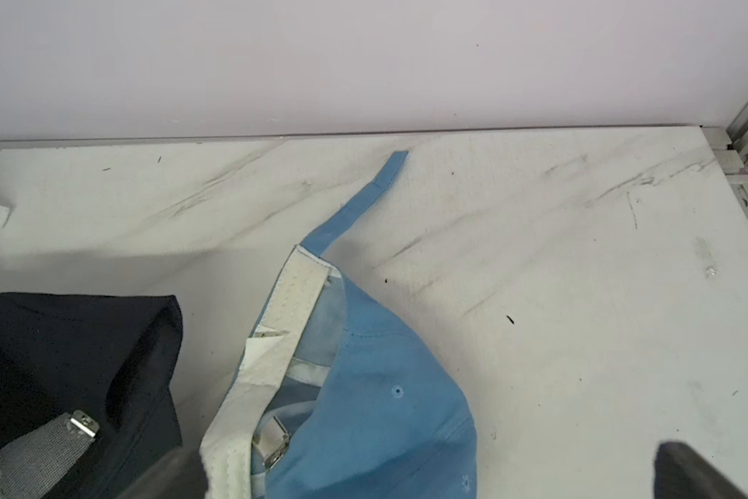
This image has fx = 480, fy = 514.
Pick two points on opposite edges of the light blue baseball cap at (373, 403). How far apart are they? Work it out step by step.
Physical size ≈ 16.1 cm
Opposite edges: (232, 385), (470, 416)
Size in pixels = √((470 - 232)² + (416 - 385)²) = 240 px
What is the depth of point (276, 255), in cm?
38.5
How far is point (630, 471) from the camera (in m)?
0.31
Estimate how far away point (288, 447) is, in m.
0.27
